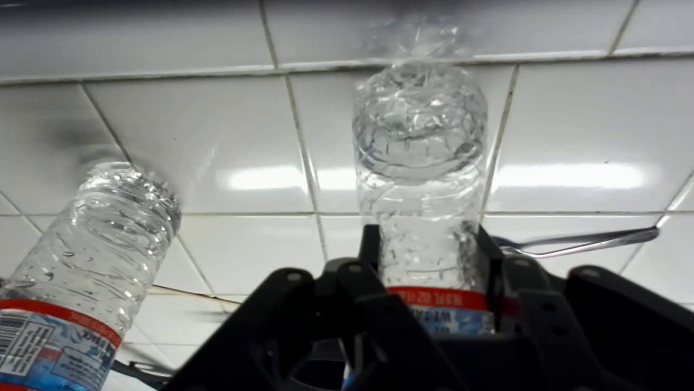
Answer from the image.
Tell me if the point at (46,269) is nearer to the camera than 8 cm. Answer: No
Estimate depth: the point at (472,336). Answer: Roughly 9.9 cm.
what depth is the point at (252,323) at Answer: Depth: 9.9 cm.
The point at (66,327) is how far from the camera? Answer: Close to 19.0 cm.
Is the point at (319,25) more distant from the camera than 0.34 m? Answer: No
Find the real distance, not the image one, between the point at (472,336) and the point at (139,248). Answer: That's roughly 21.1 cm.
